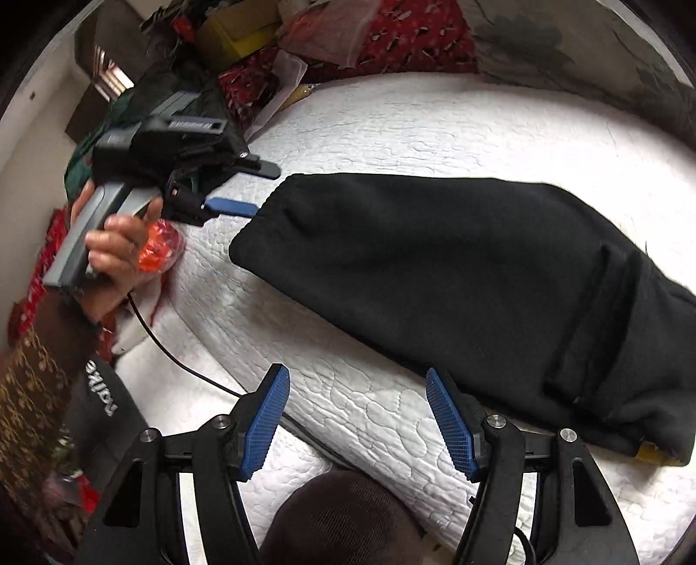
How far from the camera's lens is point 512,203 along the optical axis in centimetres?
15.8

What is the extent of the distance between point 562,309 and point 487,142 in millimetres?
192

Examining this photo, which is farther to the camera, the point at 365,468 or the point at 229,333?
the point at 229,333

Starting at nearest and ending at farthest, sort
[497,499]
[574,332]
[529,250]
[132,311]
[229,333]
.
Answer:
[497,499] < [574,332] < [529,250] < [229,333] < [132,311]

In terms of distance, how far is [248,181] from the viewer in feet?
1.255

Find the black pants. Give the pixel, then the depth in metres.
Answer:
[457,270], 0.164 metres

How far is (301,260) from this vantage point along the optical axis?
0.211 metres

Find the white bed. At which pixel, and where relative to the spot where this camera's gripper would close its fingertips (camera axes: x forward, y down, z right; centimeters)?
(391, 113), offset (18.4, -30.2, 5.0)

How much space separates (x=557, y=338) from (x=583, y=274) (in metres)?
0.047

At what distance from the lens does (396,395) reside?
17.2 cm

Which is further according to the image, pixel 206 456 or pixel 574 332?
pixel 574 332

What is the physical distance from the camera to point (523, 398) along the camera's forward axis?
12.7cm

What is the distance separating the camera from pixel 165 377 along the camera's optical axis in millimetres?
312

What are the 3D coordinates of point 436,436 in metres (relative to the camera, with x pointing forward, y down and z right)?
(0.153, 0.090, 0.053)

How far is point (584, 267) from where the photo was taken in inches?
4.97

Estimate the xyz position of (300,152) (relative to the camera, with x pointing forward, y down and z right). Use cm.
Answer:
(34.7, -21.5, -8.0)

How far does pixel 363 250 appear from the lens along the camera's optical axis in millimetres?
196

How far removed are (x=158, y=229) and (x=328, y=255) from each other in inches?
12.54

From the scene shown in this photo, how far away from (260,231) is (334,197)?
0.071 m
